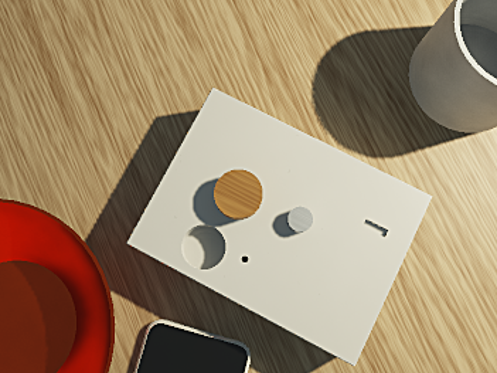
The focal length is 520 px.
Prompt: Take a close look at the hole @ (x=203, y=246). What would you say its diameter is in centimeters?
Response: About 3 centimeters.

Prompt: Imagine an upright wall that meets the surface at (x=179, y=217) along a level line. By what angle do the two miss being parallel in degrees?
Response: About 90°.

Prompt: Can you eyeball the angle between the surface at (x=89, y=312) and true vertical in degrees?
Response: About 41°.

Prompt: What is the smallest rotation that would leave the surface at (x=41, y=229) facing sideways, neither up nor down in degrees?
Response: About 36°.

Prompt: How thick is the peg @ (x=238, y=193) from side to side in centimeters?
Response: About 3 centimeters.

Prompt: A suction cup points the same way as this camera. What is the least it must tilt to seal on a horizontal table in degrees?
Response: About 9°.

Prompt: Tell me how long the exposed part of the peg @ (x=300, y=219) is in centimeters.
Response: About 1 centimeter.

